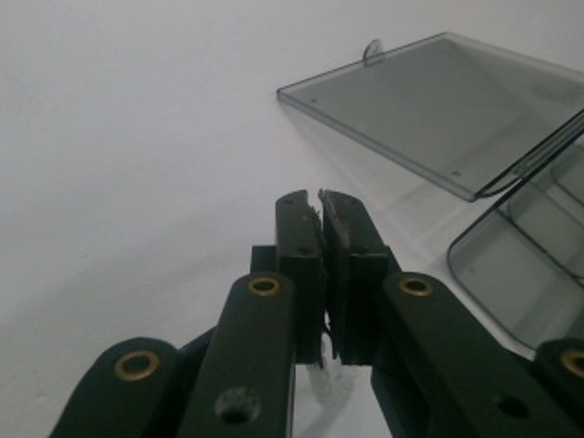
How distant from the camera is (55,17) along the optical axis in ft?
0.723

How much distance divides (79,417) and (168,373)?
0.48 inches

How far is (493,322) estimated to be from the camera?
180 millimetres

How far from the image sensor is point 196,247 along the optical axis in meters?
0.163

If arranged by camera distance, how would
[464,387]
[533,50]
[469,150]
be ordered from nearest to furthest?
[464,387], [469,150], [533,50]

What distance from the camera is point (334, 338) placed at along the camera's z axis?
0.088 meters

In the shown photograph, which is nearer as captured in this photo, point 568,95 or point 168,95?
point 168,95

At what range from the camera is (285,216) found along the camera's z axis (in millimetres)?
95

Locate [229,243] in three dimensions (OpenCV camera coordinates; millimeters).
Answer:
(-27, 11, 169)

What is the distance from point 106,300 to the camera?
142mm

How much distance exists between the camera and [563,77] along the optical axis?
1.121 feet

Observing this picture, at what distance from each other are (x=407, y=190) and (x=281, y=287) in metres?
0.157

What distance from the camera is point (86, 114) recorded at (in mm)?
188

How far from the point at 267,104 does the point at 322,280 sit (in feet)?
0.541

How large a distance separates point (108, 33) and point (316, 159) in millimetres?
142

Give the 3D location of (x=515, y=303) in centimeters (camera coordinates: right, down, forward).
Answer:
(10.4, 4.0, 18.8)

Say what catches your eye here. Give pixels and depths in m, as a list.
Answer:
- lid [453, 110]: 0.270 m

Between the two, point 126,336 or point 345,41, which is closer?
point 126,336
